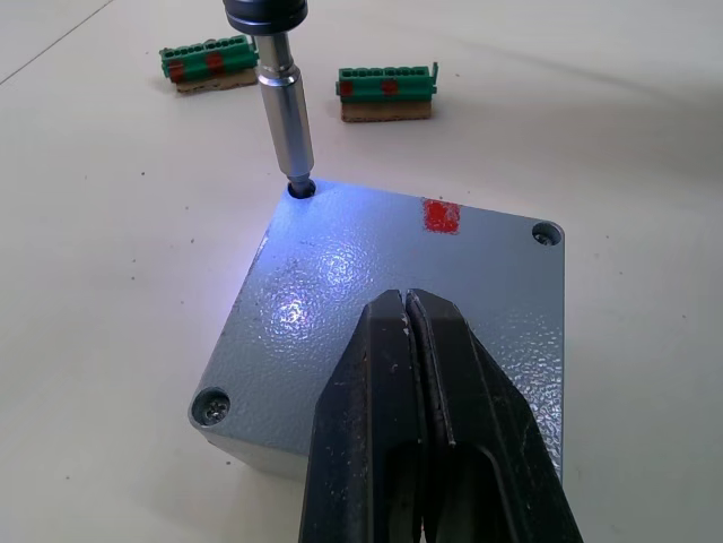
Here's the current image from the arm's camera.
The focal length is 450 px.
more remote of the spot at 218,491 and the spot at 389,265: The spot at 218,491.
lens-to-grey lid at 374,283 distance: 110 millimetres.
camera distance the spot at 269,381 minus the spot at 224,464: -39 millimetres.
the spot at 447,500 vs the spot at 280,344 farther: The spot at 280,344.
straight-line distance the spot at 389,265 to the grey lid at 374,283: 6 millimetres.
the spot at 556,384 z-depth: 96 millimetres.
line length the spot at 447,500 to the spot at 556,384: 47 millimetres.
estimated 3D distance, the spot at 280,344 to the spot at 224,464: 60 millimetres.
